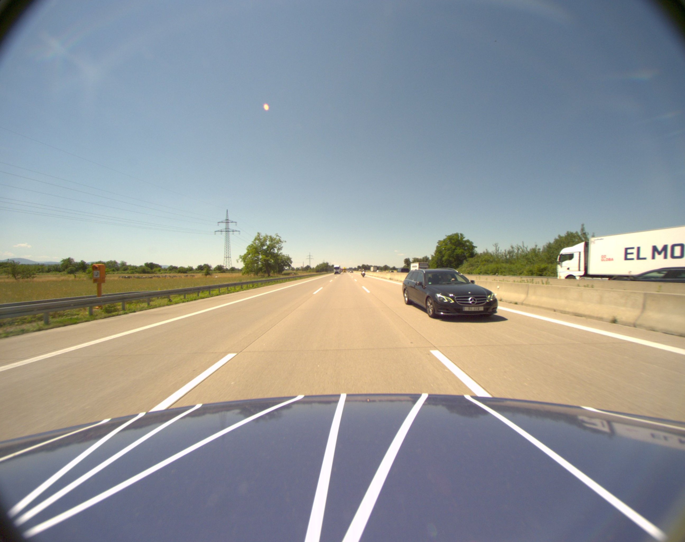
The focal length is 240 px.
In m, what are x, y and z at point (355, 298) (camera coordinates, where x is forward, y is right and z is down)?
(13.79, 0.64, 1.40)

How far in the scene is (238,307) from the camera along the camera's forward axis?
11.7 metres

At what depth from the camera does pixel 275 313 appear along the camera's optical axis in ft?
31.8

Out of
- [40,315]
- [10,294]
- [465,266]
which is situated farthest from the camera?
[465,266]

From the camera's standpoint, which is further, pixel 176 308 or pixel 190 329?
pixel 176 308

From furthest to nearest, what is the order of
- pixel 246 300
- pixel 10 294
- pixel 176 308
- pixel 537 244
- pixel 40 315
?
pixel 537 244 > pixel 10 294 > pixel 246 300 > pixel 176 308 > pixel 40 315

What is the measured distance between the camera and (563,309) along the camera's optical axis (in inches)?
296

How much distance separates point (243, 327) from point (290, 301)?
20.4 feet

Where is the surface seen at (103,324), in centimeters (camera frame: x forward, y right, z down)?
(857, -858, 179)

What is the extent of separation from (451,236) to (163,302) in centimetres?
7461

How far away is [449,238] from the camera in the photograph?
241 feet

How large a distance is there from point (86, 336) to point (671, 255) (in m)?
27.6

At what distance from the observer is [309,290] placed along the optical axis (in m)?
20.4

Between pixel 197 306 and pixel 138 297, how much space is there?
242cm

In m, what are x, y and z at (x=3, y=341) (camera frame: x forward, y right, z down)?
(6.43, -9.09, 1.80)

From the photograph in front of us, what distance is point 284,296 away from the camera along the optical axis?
53.1 ft

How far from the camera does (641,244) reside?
15.5 m

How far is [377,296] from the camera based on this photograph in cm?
1469

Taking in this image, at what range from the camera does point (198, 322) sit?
834 cm

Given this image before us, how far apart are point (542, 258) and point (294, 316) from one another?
50.0 meters

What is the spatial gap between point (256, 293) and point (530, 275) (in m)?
43.9

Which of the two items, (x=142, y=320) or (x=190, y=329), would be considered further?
(x=142, y=320)

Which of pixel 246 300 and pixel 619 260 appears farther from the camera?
pixel 619 260
